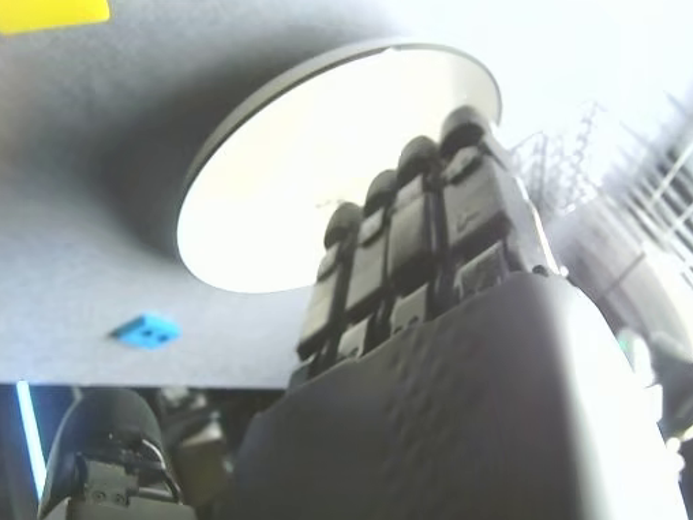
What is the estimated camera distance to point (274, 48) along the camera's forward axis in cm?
18.5

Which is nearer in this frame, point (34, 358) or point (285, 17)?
point (285, 17)

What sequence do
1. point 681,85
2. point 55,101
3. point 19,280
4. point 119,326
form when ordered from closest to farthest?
point 55,101 < point 19,280 < point 119,326 < point 681,85

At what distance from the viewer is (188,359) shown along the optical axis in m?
0.421

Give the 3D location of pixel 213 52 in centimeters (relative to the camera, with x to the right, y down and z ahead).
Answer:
(-5.0, -7.8, 17.3)

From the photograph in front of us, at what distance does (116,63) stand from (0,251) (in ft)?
0.364

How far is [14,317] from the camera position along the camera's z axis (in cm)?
24.7

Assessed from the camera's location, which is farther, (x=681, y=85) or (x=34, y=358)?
(x=681, y=85)

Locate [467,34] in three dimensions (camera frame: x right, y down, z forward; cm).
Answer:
(6.0, -11.2, 23.2)

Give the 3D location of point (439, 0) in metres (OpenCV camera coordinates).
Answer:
(0.041, -0.115, 0.205)

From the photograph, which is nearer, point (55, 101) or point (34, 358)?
point (55, 101)

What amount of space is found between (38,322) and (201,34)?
0.200 m

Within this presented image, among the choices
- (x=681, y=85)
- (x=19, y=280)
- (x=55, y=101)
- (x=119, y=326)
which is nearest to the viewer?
(x=55, y=101)

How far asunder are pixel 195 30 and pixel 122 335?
0.226m

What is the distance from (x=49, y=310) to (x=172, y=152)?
0.133 meters

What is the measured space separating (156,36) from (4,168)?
0.078 metres

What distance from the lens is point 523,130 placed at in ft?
1.124

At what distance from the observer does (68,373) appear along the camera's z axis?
0.331 meters

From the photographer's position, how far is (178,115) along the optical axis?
188mm

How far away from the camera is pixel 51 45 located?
0.144 metres

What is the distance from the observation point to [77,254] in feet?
0.751

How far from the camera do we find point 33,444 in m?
0.503

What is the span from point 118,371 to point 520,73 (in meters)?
0.371
